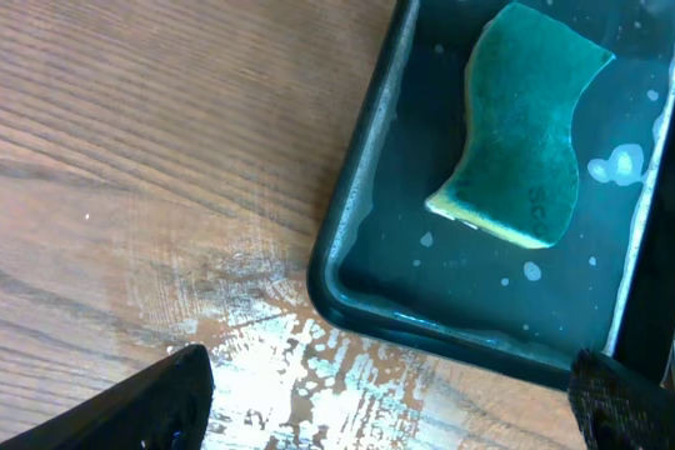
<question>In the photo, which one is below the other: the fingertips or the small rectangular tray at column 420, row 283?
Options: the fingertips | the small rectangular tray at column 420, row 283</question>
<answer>the fingertips</answer>
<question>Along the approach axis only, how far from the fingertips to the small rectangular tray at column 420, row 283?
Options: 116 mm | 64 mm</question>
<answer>116 mm</answer>
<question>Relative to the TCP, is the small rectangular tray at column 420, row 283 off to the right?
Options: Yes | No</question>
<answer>Yes</answer>
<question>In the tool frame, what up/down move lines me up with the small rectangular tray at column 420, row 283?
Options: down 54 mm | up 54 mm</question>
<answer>down 54 mm</answer>
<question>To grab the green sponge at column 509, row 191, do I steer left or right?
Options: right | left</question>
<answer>right</answer>
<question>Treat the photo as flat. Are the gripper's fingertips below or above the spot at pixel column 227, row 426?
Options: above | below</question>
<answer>above</answer>
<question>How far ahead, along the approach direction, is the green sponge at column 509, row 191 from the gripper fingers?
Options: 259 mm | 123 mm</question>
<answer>123 mm</answer>
